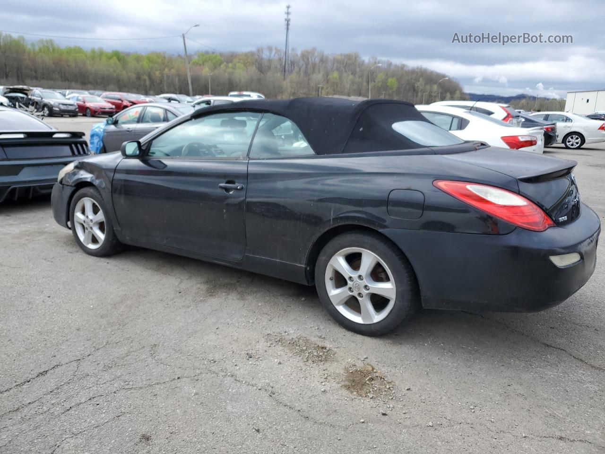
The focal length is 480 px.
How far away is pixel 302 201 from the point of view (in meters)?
3.32

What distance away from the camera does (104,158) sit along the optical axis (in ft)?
15.5

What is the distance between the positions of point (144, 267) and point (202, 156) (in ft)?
4.16

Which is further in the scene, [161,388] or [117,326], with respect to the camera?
[117,326]

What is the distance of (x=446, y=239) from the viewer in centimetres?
278

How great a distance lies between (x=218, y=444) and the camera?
221cm

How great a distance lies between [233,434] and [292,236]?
147cm

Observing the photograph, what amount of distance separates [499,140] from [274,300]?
19.8ft

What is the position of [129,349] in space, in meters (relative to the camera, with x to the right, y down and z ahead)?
(-1.09, 0.77, 3.05)

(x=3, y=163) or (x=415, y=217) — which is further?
(x=3, y=163)

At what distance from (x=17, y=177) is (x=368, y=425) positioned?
5939mm

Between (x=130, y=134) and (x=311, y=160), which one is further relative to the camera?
(x=130, y=134)

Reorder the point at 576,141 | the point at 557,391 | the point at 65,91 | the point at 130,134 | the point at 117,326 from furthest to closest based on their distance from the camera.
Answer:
the point at 65,91 → the point at 576,141 → the point at 130,134 → the point at 117,326 → the point at 557,391

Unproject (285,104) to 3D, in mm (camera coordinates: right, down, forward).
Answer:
(-128, -934, 3689)

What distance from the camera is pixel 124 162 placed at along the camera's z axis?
4469 mm

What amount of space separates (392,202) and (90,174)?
3.16 meters

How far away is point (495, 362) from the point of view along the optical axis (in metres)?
2.93

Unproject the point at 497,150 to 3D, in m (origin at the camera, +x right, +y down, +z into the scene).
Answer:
(1.47, -0.58, 3.65)

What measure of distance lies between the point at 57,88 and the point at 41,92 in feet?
178

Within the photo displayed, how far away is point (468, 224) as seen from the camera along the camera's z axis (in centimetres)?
273

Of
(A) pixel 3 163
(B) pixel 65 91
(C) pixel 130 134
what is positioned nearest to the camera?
(A) pixel 3 163

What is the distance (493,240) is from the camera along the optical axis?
2678mm

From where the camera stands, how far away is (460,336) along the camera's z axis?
128 inches
